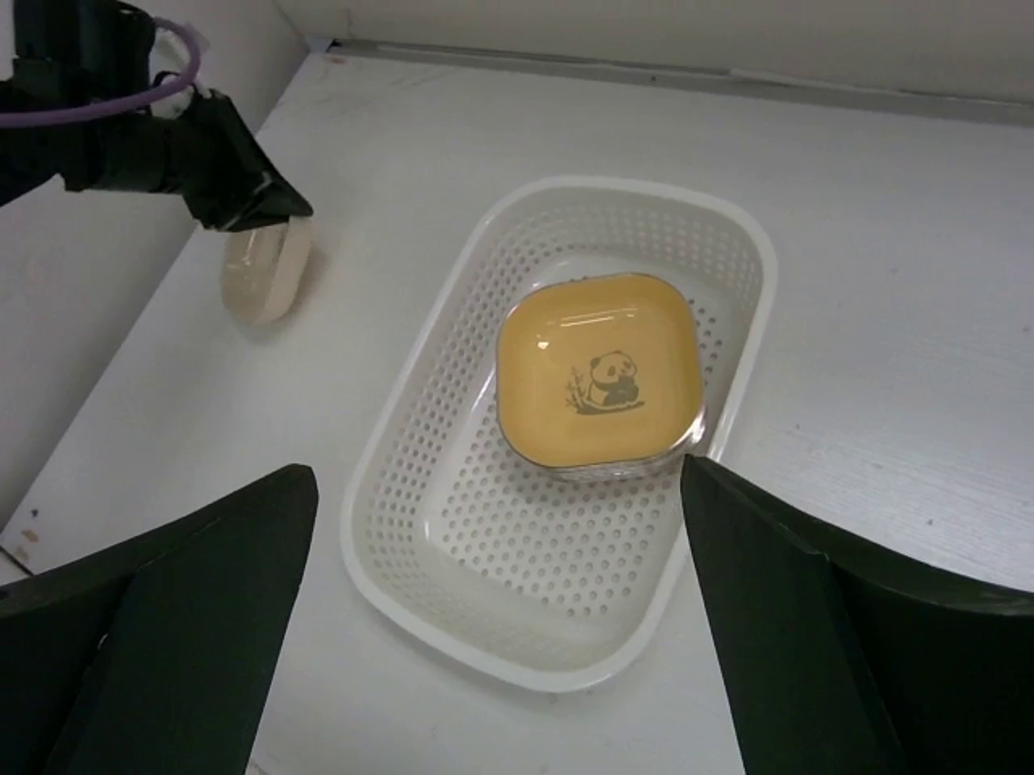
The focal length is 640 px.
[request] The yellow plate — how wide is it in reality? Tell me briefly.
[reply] 5.6 inches or so.
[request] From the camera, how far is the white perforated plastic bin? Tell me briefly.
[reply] 19.0 inches from the camera.
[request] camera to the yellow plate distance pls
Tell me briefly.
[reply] The depth is 18.8 inches.
